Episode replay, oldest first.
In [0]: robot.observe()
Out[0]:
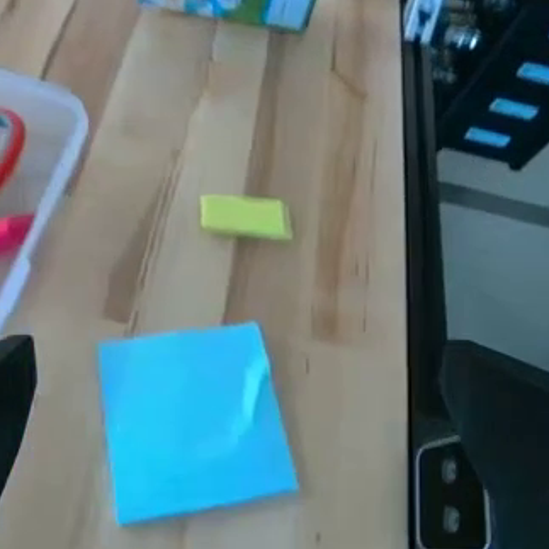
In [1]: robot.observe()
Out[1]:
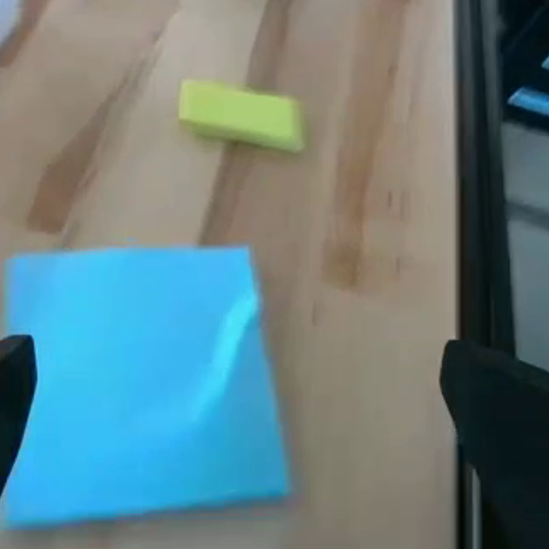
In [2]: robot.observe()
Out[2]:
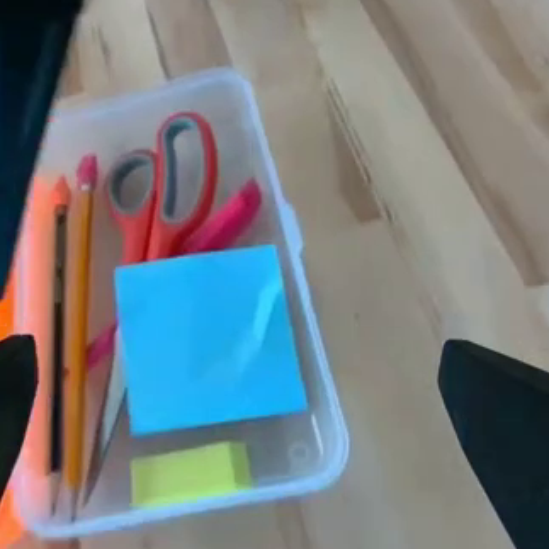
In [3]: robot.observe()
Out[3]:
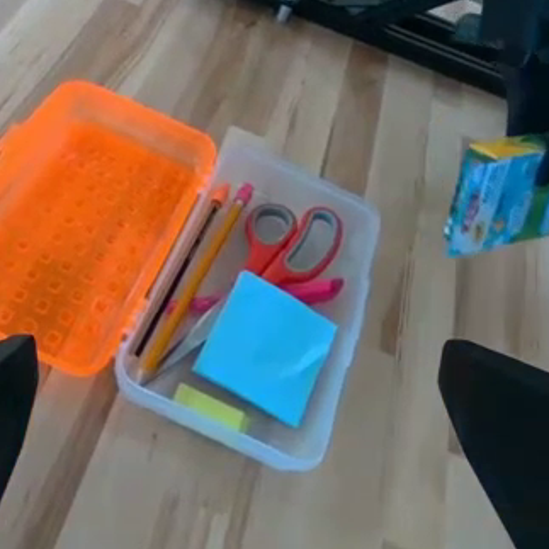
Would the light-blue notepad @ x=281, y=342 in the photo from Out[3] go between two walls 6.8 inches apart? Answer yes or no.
yes

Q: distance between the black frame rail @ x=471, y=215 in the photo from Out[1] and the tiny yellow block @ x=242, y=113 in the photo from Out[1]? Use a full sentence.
Going straight from the black frame rail @ x=471, y=215 in the photo from Out[1] to the tiny yellow block @ x=242, y=113 in the photo from Out[1] covers 3.9 inches.

